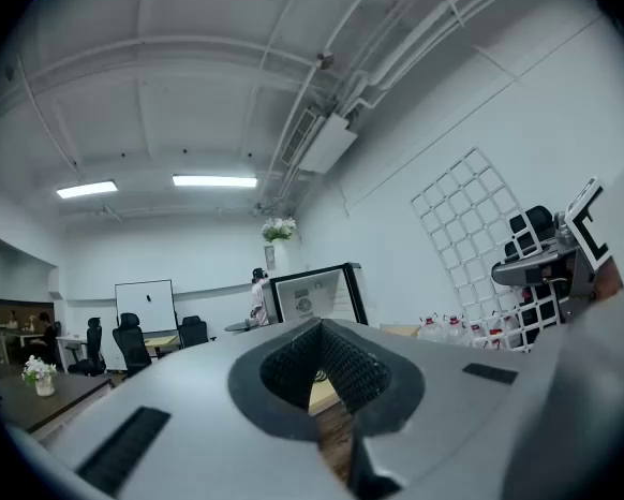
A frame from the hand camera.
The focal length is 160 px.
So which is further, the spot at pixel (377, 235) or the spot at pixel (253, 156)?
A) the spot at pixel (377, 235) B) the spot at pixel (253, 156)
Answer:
B) the spot at pixel (253, 156)
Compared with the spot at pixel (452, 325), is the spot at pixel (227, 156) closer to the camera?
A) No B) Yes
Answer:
A) No
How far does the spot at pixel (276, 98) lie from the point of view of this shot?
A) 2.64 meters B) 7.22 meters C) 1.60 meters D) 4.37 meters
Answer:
C) 1.60 meters
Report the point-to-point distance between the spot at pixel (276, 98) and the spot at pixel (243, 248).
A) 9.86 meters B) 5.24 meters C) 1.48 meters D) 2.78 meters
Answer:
D) 2.78 meters
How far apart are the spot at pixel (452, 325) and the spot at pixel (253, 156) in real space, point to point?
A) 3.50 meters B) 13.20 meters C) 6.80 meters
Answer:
A) 3.50 meters
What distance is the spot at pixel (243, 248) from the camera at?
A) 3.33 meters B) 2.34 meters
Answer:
A) 3.33 meters
